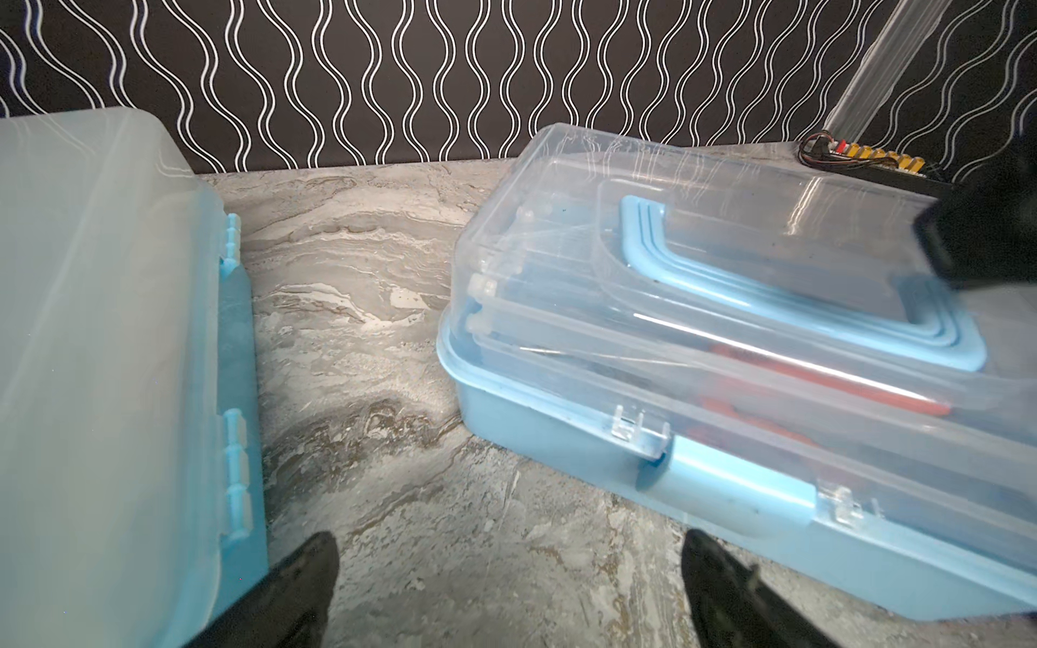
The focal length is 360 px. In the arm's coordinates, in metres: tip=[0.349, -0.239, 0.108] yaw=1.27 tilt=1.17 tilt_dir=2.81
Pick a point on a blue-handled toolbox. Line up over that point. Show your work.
Blue-handled toolbox: pixel (707, 336)
Going straight down, the gripper lands at: (494, 567)
Offset right in the image ≈ 0.079 m
Offset up in the image ≈ 0.063 m
Image right, in the arm's axes = (cos(yaw), sin(yaw)) = (cos(1.27), sin(1.27)) = (0.296, 0.955)
Image up, in the arm's axes = (-sin(yaw), cos(yaw)) = (-0.955, 0.296)
Move = offset right · image right + offset up · image up = 0.079 · (0.296, 0.955) + 0.063 · (-0.955, 0.296) = (-0.037, 0.094) m
Target = tip + move = (0.349, -0.239) + (-0.037, 0.094) = (0.312, -0.145) m
Length of the move = √((-0.037)² + 0.094²) = 0.101 m
Already lined up (within 0.02 m)? 0.101 ≥ 0.02, so no
